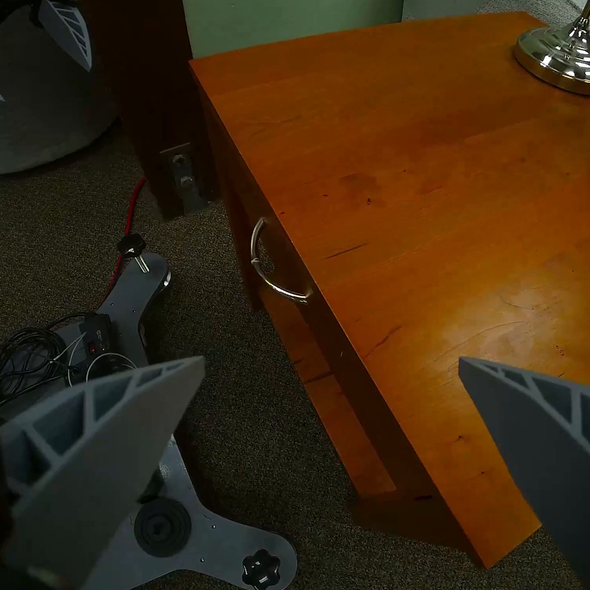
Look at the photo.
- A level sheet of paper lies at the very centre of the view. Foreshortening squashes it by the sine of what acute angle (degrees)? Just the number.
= 61
